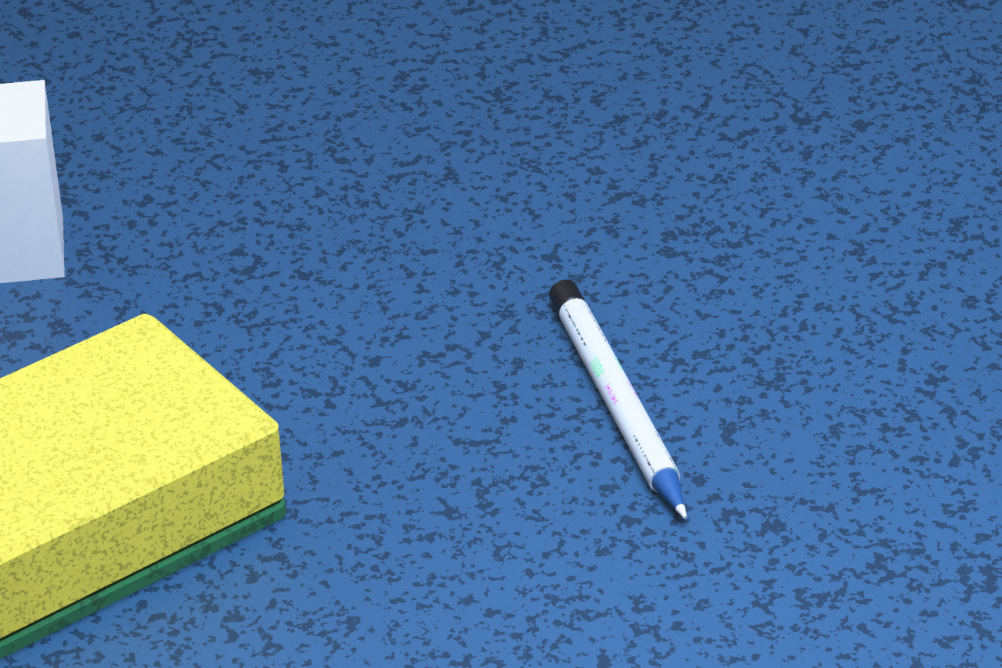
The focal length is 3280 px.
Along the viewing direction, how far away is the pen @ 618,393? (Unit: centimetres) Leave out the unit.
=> 95.8
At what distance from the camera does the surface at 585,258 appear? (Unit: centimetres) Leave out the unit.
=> 102.8
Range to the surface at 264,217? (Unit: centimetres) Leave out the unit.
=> 105.0
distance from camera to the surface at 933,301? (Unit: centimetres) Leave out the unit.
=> 100.5
